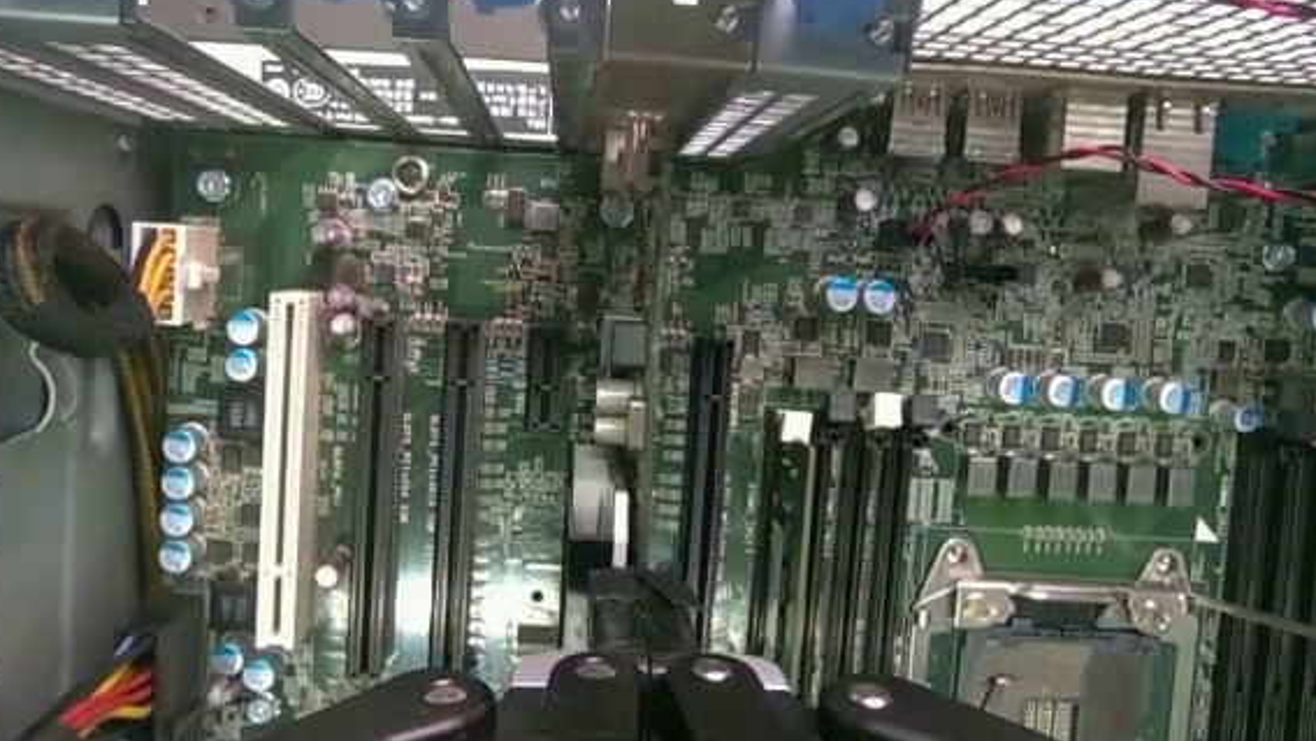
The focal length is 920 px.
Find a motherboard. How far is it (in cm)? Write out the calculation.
Location: (924, 428)
Edges: (170, 414), (1235, 454)
Size in the image = √((1235 − 170)² + (454 − 414)²) = 1066 px
Actual size ≈ 27.2 cm
Depth = focal length × actual size / size in the image = 920 × 27.2 / 1066 = 23.5 cm
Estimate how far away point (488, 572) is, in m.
0.231
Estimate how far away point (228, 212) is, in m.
0.225
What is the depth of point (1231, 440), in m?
0.235
